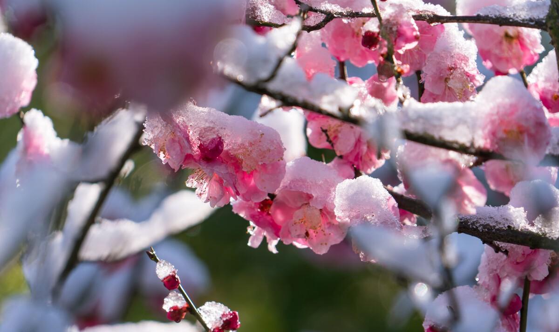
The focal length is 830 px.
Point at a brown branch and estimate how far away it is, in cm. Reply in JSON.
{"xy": [97, 210], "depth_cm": 28.4}
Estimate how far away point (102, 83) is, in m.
0.151
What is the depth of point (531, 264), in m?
0.236
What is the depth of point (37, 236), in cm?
21.1
